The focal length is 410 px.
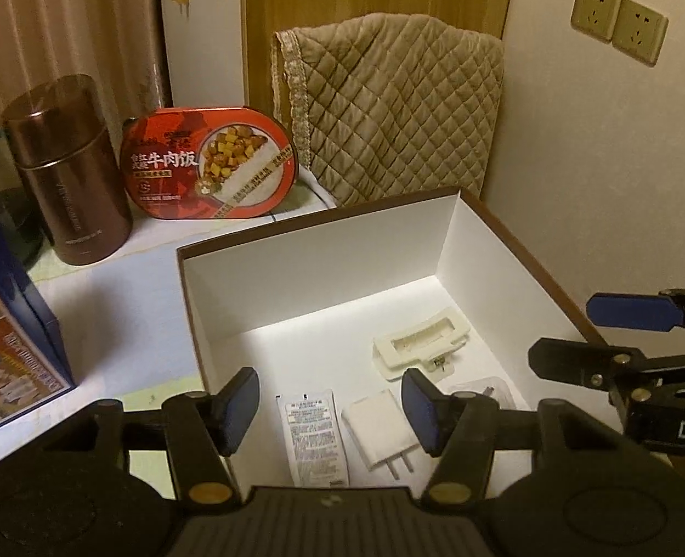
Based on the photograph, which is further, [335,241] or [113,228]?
[113,228]

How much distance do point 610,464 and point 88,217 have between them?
461 mm

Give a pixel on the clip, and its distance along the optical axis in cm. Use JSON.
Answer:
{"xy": [419, 344], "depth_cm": 34.2}

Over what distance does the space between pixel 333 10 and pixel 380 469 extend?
54.0cm

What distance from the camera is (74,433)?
7.3cm

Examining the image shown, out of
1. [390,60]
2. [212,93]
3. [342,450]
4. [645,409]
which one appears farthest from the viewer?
[212,93]

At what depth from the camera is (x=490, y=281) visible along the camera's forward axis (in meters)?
0.341

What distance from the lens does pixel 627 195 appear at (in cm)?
56.1

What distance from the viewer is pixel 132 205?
1.539ft

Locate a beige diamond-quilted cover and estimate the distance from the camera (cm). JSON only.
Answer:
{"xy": [391, 103], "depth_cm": 55.0}

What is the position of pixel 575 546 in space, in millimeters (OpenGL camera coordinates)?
(34, -39, -43)

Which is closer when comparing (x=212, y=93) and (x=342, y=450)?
(x=342, y=450)

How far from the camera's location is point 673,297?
0.157 metres

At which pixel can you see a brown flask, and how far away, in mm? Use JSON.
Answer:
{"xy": [67, 169], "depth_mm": 330}

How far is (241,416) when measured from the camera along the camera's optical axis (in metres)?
0.115

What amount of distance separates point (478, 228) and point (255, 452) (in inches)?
10.13

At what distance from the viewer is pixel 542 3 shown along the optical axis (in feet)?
1.767

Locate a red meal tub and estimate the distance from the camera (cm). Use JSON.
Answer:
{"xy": [211, 169], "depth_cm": 42.6}

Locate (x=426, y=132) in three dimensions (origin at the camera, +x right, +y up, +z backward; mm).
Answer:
(136, 235, -624)

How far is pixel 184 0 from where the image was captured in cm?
63.2

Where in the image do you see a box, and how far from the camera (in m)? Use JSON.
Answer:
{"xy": [320, 279], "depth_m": 0.350}
